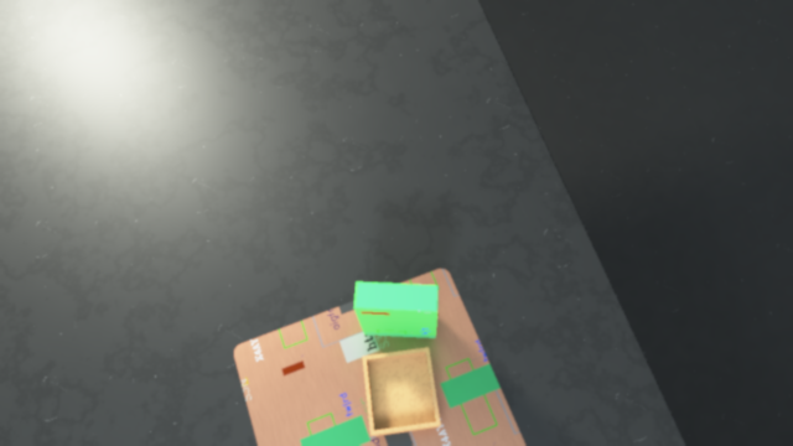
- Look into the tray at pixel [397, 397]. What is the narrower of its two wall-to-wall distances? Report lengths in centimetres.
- 6.1 cm.
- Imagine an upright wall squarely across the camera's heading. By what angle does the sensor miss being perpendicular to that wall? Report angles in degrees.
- 24°.
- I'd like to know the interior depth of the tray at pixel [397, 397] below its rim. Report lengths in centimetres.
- 1.4 cm.
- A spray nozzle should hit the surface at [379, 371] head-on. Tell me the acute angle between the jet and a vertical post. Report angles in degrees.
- 0°.
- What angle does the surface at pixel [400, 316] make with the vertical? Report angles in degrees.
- 0°.
